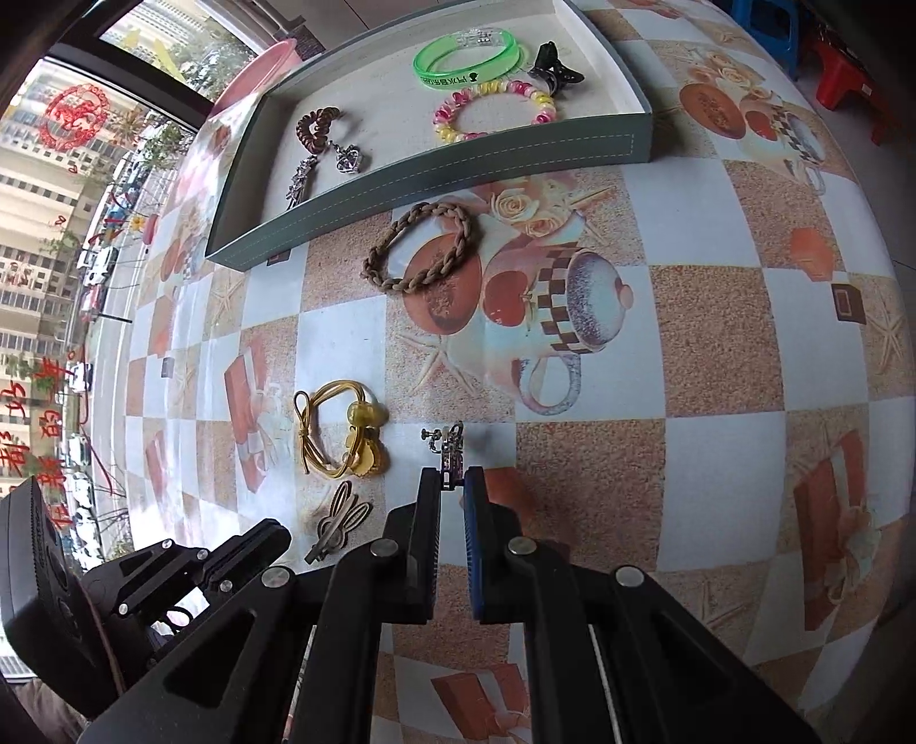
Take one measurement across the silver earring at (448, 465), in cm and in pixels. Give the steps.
True size ≈ 2.5 cm
Edges: (441, 429), (454, 489)
Size in pixels = √((454 − 441)² + (489 − 429)²) = 61 px
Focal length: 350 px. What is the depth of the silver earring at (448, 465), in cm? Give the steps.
Distance = focal length × true size ÷ size in pixels = 350 × 2.5 ÷ 61 = 14.3 cm
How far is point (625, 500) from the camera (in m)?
0.13
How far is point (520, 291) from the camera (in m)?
0.15
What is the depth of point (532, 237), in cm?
15.1
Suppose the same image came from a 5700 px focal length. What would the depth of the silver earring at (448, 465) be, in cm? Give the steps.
Distance = focal length × true size ÷ size in pixels = 5700 × 2.5 ÷ 61 = 233.6 cm
